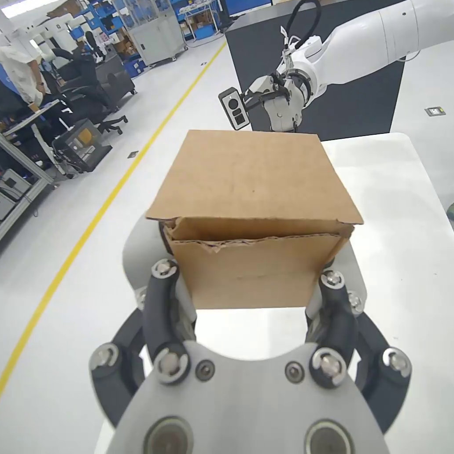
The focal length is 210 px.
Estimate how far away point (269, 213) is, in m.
0.08
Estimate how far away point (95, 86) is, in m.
2.86
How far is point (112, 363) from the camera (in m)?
0.07
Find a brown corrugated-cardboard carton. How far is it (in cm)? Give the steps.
Location: (253, 211)
Edges: (155, 219), (361, 219)
Size in pixels = 361 - 155 = 206 px
Actual size ≈ 7.9 cm
Depth = focal length × actual size / size in pixels = 210 × 7.9 / 206 = 8.1 cm
